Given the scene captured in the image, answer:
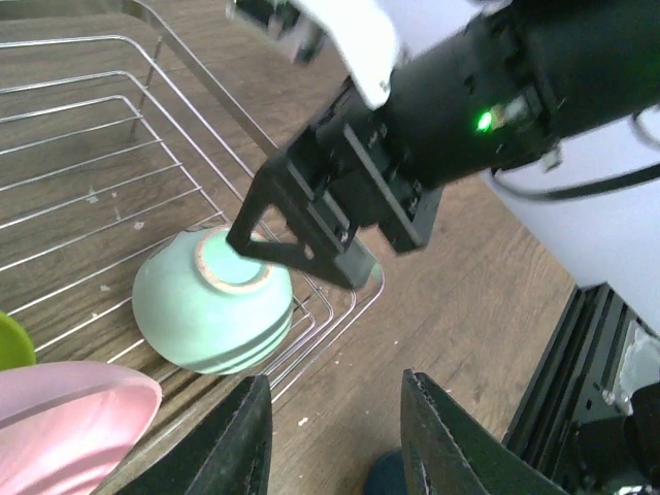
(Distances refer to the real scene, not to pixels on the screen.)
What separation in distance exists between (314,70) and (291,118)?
0.404 ft

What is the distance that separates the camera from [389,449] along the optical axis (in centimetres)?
34.2

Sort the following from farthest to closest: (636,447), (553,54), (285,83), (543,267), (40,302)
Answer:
1. (543,267)
2. (285,83)
3. (636,447)
4. (40,302)
5. (553,54)

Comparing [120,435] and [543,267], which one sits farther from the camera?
[543,267]

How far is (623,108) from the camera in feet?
0.43

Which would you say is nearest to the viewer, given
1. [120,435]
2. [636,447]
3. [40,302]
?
[120,435]

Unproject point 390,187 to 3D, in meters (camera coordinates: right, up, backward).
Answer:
(0.022, 0.025, -0.160)

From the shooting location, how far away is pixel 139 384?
14.8 centimetres

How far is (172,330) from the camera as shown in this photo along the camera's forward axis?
0.847 ft

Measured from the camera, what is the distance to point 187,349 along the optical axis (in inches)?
10.26

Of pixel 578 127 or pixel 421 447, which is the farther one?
pixel 578 127

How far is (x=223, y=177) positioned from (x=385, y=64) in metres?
0.27

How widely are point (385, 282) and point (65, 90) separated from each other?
14.44 inches

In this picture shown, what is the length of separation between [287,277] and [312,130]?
0.16 metres

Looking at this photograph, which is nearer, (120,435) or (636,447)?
(120,435)

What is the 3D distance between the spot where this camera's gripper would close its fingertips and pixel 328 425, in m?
0.26

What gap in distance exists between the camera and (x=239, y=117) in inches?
12.55

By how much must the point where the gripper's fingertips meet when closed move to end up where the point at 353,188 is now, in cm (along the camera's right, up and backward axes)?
(0.7, 5.9, -6.4)

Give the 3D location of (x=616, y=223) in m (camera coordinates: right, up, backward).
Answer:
(0.422, 0.042, -0.598)

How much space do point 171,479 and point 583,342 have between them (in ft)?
1.99

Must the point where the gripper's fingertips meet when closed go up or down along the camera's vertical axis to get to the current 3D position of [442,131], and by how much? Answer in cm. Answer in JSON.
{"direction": "up", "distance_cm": 8.0}

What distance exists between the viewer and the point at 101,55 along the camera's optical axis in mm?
421

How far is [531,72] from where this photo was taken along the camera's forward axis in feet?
0.44

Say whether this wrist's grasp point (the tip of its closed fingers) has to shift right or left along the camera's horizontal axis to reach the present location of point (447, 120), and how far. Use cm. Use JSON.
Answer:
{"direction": "right", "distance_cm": 4.2}

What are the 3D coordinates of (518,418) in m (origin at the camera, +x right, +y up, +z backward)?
(0.195, -0.177, -0.425)

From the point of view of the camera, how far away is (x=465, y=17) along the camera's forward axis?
1.980 ft

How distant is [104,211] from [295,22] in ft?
0.86
